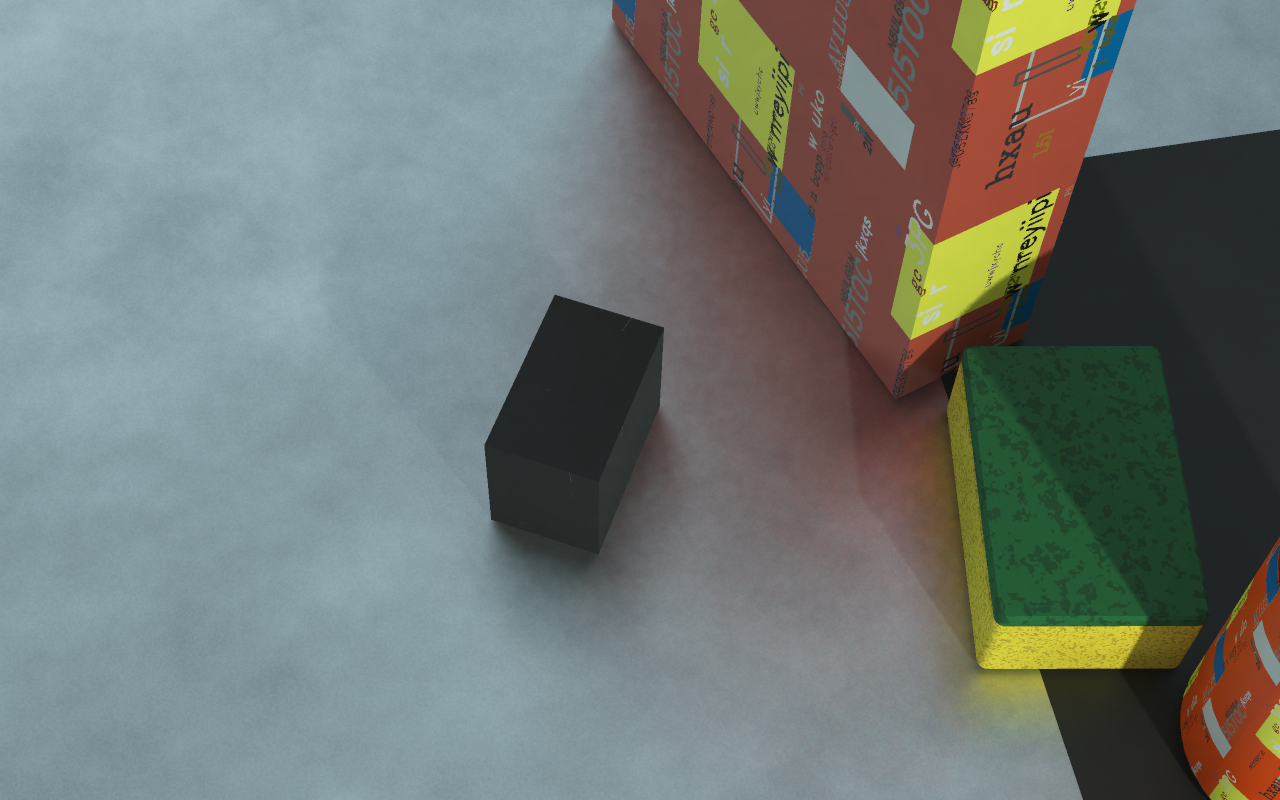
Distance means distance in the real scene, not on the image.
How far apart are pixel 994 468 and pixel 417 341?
206 millimetres

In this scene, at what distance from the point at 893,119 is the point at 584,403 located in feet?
0.425

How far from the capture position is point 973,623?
607 millimetres

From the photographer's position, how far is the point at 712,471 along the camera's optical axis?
640 millimetres

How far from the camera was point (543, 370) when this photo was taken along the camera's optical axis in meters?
0.604

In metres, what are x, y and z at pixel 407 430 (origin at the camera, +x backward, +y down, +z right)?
(-0.647, 0.010, -0.079)

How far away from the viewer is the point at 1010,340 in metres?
0.667

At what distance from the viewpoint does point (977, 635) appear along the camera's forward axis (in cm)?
60.1

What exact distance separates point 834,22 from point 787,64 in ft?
0.145

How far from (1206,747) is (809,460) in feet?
0.521

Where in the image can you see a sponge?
(1073, 509)

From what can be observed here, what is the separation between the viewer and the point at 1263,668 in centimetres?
51.8

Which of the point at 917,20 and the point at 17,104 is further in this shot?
the point at 17,104

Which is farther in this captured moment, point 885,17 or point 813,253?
point 813,253

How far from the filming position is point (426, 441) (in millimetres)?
644

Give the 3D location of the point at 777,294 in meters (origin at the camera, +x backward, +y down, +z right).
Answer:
(-0.681, -0.038, 0.049)

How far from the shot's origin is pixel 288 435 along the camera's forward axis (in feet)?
2.115

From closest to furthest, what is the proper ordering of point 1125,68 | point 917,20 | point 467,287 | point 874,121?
point 917,20
point 874,121
point 467,287
point 1125,68
